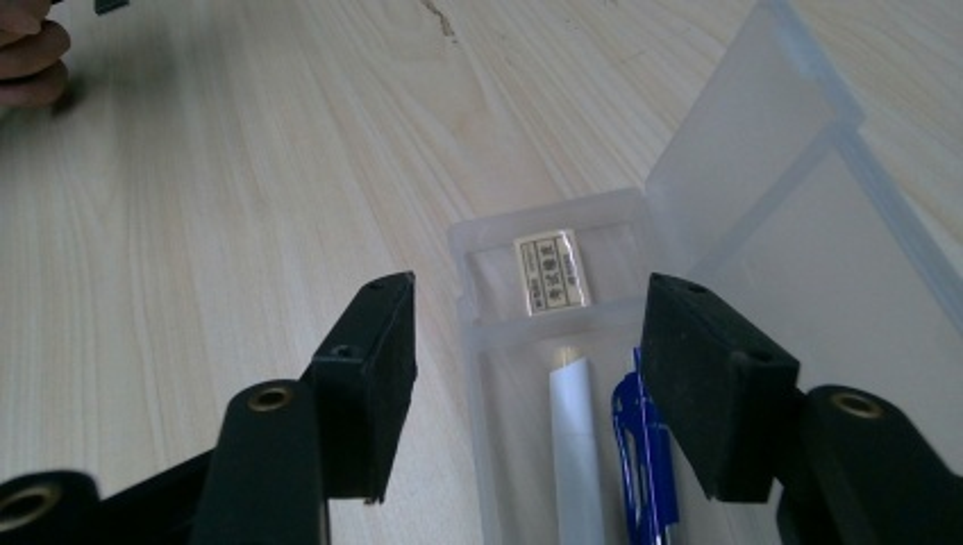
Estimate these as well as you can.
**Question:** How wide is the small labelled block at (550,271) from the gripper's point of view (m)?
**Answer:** about 0.019 meters

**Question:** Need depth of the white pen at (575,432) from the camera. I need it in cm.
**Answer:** about 15.0 centimeters

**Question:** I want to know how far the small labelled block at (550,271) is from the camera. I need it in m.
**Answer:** about 0.174 meters

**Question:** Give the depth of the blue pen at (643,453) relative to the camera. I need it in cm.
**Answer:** about 14.4 centimeters

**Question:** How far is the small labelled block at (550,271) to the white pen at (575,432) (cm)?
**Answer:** about 5.5 centimeters

